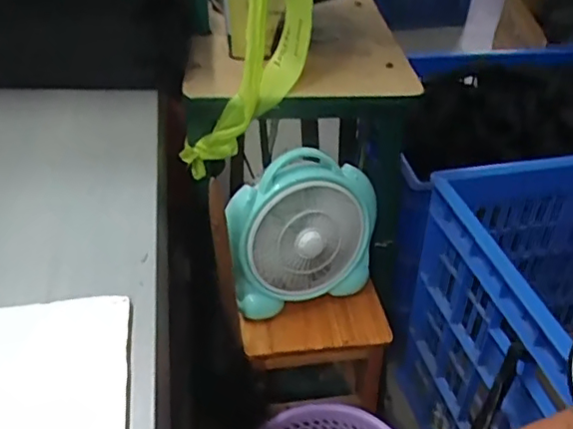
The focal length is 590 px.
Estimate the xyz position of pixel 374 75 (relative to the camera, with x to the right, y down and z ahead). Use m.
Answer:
(0.135, -0.213, 0.905)

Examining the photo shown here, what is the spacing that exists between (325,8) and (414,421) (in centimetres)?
82.8

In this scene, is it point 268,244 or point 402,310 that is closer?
point 268,244

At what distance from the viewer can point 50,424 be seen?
0.410 metres

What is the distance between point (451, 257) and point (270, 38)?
0.440 m

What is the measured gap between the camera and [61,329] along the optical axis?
475 mm

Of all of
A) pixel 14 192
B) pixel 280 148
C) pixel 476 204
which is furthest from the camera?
pixel 280 148

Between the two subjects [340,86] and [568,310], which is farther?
[568,310]

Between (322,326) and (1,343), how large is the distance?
519 mm

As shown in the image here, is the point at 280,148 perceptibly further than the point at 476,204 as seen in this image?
Yes

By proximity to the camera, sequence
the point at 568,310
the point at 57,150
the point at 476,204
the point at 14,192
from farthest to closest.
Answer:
the point at 568,310
the point at 476,204
the point at 57,150
the point at 14,192

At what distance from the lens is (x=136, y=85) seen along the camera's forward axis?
83.1 centimetres

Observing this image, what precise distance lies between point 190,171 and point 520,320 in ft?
1.656

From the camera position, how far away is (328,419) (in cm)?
96.2

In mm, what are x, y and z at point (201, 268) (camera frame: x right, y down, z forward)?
(-133, 85, 921)

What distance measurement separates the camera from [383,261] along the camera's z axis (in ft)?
3.726

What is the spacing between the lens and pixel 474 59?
1.573 m

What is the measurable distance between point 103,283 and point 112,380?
0.364 feet

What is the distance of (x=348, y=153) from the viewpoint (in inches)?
58.73

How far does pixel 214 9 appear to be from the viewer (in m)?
1.019

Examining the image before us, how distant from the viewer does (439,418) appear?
3.454ft

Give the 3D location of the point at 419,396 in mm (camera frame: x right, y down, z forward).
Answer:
(253, 345, 1121)

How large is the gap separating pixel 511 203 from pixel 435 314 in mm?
238
